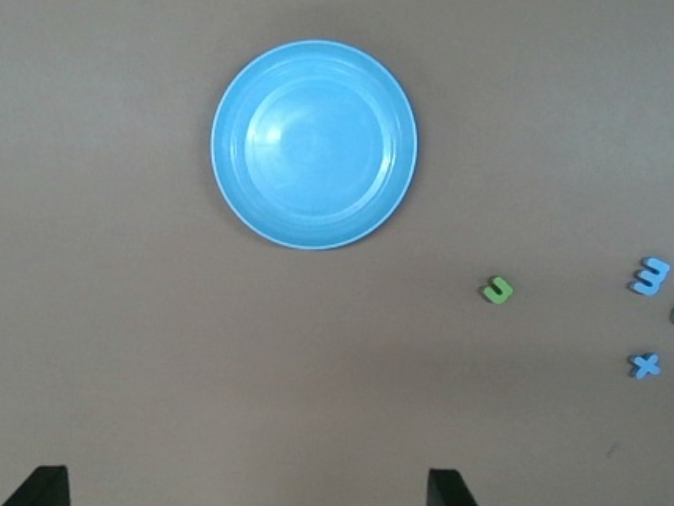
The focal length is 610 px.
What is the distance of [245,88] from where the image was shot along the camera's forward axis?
0.59m

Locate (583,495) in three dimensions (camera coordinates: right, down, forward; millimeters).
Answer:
(269, 266, 676)

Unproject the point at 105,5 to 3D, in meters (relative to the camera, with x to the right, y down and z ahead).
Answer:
(-0.229, -0.245, 0.590)

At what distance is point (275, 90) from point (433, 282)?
25.3 centimetres

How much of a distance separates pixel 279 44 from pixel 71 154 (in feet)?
0.79

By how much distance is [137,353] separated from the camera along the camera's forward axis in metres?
0.63

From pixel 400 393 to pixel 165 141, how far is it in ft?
1.18

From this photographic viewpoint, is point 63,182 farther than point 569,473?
No

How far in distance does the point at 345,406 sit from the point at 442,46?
0.38 meters

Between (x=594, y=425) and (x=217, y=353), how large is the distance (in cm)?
41.2

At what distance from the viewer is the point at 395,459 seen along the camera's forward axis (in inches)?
26.02

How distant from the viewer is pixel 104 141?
0.60 m

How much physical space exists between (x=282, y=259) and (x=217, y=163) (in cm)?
11.8

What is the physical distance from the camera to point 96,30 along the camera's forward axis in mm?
592

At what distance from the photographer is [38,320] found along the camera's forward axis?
0.62 metres

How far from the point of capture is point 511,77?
61.9 centimetres

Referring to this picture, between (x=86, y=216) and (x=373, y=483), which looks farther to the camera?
(x=373, y=483)

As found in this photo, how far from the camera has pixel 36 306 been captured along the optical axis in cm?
62.2

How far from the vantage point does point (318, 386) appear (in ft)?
2.12

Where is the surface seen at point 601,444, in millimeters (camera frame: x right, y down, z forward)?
(283, 206, 670)
